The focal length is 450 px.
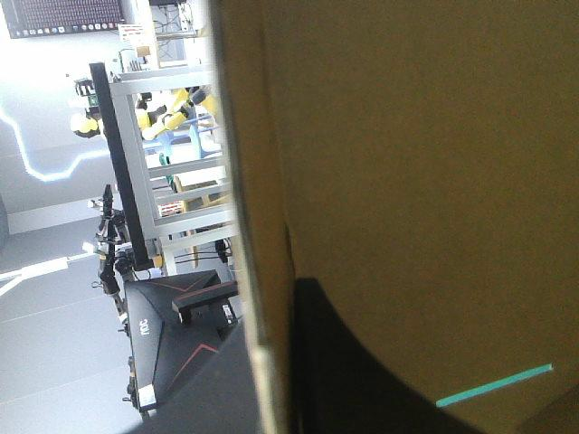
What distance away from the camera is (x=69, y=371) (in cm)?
247.2

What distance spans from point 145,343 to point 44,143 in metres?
3.097

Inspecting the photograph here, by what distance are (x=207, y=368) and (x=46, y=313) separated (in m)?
3.207

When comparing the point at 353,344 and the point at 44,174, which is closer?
the point at 353,344

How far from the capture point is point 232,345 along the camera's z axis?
0.275ft

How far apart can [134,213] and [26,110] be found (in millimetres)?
2929

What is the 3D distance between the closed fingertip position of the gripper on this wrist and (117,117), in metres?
1.414

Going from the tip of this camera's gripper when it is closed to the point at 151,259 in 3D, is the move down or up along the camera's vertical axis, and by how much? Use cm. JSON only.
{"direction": "down", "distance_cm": 19.1}

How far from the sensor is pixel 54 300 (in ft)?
9.566

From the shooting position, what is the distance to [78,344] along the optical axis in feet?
8.612

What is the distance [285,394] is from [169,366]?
1291 millimetres

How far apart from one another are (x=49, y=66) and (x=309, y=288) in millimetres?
4348

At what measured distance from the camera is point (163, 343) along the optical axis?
132.9 cm

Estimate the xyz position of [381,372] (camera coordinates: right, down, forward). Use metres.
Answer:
(0.016, 0.030, 0.074)

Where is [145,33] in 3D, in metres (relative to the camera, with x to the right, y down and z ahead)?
(-0.942, -1.079, 3.019)

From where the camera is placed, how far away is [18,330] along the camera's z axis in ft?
8.910

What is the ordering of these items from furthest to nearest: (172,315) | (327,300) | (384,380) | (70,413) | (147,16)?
1. (147,16)
2. (70,413)
3. (172,315)
4. (327,300)
5. (384,380)

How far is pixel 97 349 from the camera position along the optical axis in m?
2.592

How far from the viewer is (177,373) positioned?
4.089 ft

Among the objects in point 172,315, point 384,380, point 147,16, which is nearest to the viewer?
point 384,380

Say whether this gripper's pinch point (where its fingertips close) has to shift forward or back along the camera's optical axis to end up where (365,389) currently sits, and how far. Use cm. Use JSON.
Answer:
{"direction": "back", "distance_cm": 5.1}

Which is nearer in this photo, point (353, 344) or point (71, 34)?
point (353, 344)

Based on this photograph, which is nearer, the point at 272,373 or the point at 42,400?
the point at 272,373

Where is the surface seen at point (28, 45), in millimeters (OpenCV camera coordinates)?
(-2136, -1240, 3753)

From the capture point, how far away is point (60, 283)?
3039 mm

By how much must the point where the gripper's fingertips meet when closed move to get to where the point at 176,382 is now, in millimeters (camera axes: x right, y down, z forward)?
(-297, 480, 1104)

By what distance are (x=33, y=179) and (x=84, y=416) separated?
2.282m
